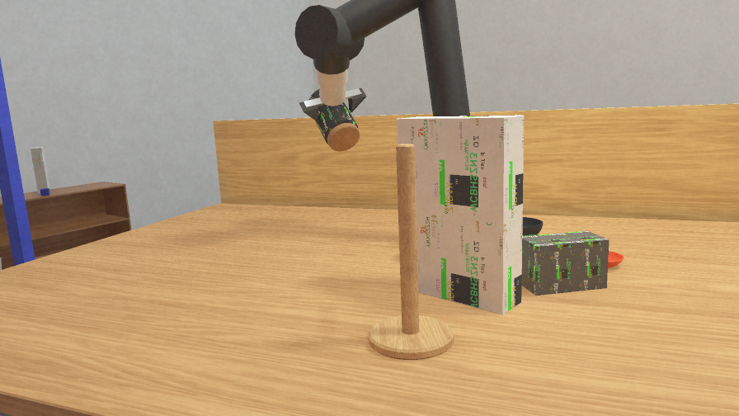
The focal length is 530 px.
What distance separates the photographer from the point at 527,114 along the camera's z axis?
4.606 ft

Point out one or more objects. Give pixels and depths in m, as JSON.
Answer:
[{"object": "jar", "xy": [336, 125], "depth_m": 1.199}, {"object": "box", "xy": [468, 207], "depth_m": 0.790}]

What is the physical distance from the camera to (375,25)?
1069mm

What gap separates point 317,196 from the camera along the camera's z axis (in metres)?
1.684

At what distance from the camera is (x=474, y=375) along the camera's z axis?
618 mm

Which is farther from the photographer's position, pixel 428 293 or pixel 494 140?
pixel 428 293

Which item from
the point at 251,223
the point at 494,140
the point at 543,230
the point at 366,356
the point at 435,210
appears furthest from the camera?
the point at 251,223

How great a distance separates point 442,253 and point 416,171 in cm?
13.7

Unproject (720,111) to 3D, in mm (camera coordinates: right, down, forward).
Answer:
(820, -225, 1246)

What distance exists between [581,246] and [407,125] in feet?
1.103

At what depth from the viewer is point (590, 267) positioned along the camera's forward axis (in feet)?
2.815

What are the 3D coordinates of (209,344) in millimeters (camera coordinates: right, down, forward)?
(-219, 186, 728)

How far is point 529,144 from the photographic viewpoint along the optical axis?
141.7 cm

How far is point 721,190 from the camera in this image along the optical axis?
50.25 inches

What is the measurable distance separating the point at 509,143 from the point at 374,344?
0.331m

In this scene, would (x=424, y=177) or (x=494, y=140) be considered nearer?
(x=494, y=140)

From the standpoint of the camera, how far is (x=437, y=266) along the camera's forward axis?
0.850 m

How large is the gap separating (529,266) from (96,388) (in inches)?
25.12
